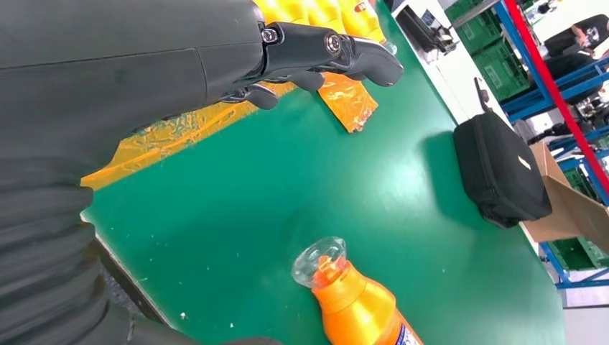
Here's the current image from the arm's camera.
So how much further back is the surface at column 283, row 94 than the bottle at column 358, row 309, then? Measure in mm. 133 millimeters
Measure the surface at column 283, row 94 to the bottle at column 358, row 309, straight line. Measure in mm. 301 millimeters
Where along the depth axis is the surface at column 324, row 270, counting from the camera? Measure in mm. 321 millimeters
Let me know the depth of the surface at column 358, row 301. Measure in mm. 320 millimeters
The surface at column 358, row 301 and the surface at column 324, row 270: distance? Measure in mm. 48 millimeters
